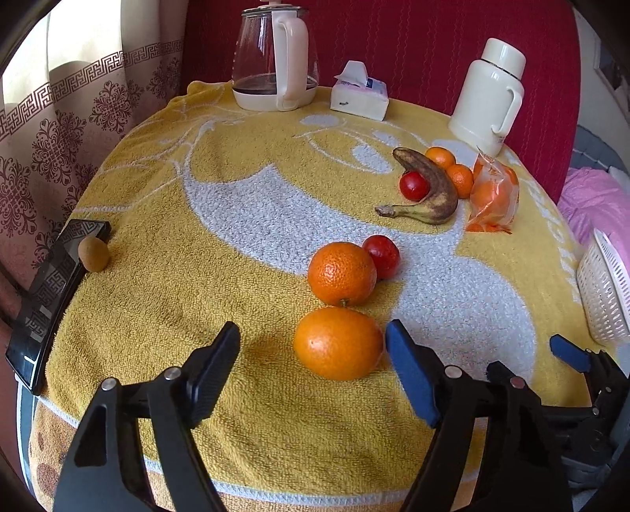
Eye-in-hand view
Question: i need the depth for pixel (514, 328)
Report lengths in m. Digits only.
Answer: 0.143

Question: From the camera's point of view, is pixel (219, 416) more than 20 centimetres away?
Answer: no

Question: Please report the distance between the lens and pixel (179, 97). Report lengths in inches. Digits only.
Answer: 12.8

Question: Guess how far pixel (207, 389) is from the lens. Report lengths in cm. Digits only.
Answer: 7.2

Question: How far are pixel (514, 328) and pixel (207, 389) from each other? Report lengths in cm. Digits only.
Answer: 21.9

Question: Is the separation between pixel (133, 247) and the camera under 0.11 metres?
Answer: no

